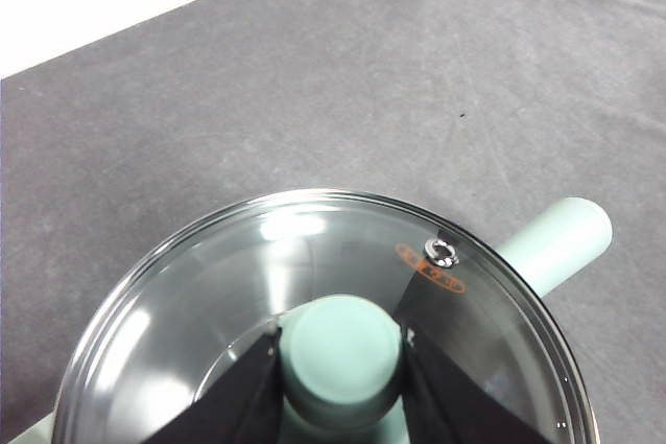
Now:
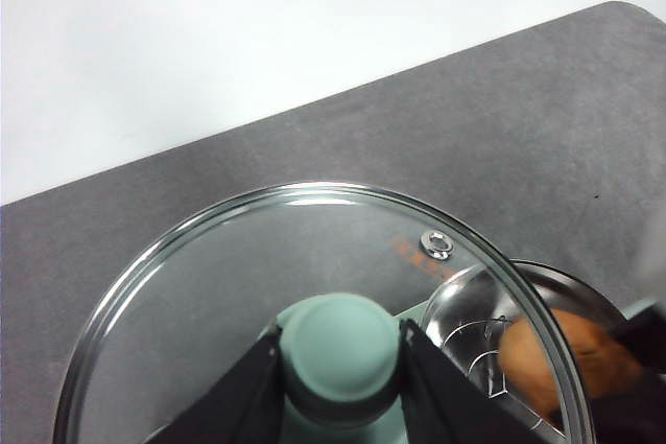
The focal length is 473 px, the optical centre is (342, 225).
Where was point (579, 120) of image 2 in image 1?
[430, 29]
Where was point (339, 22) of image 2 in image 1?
out of view
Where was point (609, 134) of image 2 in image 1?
[468, 39]
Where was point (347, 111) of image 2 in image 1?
[114, 58]
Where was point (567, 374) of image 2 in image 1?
moved
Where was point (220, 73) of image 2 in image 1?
out of view
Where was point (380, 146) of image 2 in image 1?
[164, 97]
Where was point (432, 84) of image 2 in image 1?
[237, 10]
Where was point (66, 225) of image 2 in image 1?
out of view
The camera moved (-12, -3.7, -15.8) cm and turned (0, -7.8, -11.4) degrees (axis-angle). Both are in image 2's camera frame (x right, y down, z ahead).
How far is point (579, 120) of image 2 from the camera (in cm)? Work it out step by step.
Match in image 1: (430, 29)
Lens distortion: small
With the camera's turn undone = (430, 29) rotated by (0, 7.8, 11.4) degrees = (538, 50)
Shift in y = 50 − 120 = -70 px
Pixels from centre = 50 − 225 = -175 px
Depth = (focal length × move down − pixels from centre × move ahead) / shift = (473 × (-3.7) − (-175) × (-15.8)) / (-70) = (-1750.1 − 2765) / (-70) = -4515.1 / (-70) = 64.5 cm
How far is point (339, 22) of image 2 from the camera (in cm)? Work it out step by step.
Match in image 1: out of view, so can't triangulate
Depth ≈ 54.7 cm
